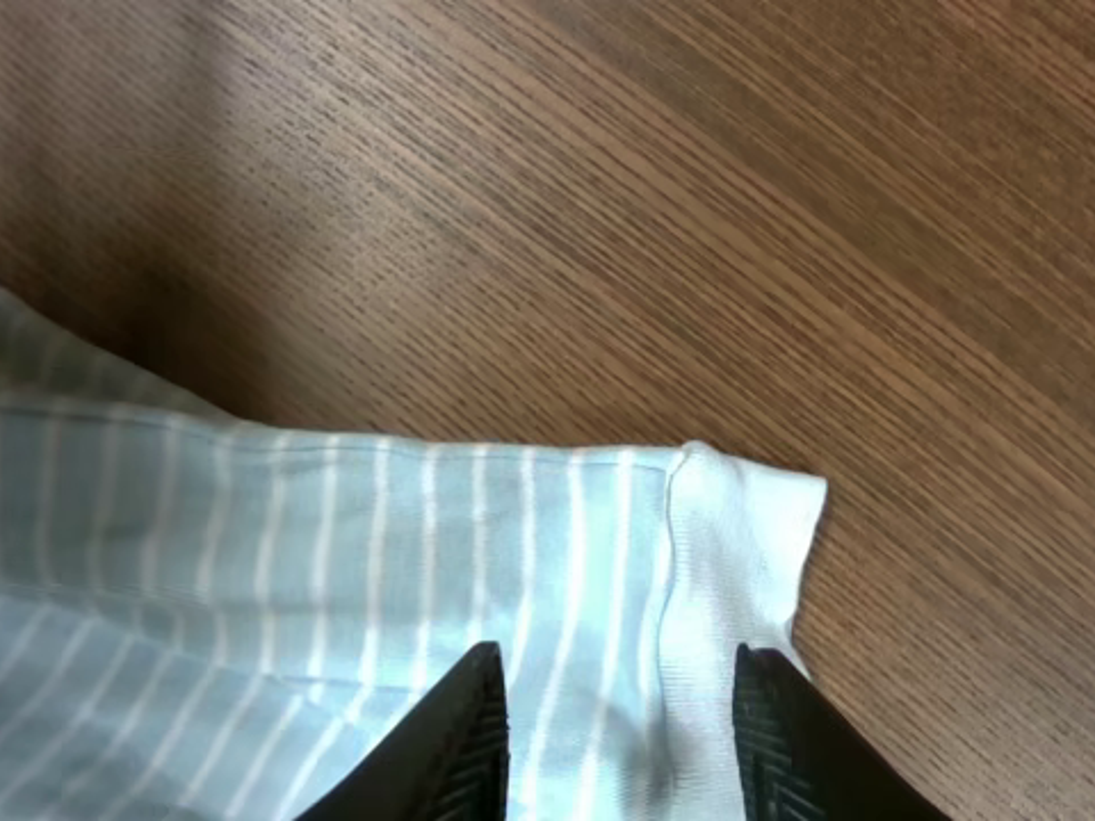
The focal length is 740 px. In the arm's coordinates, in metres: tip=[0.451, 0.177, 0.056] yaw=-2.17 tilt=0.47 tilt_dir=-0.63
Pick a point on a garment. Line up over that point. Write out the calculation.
Garment: at (213, 582)
Where the gripper would land: (633, 583)
Offset right in the image ≈ -0.093 m
Offset up in the image ≈ -0.002 m
Image right, in the arm's axes = (cos(yaw), sin(yaw)) = (cos(-2.17), sin(-2.17)) = (-0.564, -0.826)
Image up, in the arm's axes = (-sin(yaw), cos(yaw)) = (0.826, -0.564)
Move = offset right · image right + offset up · image up = -0.093 · (-0.564, -0.826) + (-0.002) · (0.826, -0.564) = (0.051, 0.078) m
Goal = tip + move = (0.451, 0.177) + (0.051, 0.078) = (0.502, 0.255) m
Distance to move = √(0.051² + 0.078²) = 0.093 m
Lined up to begin with (within 0.02 m)? 0.093 ≥ 0.02, so no
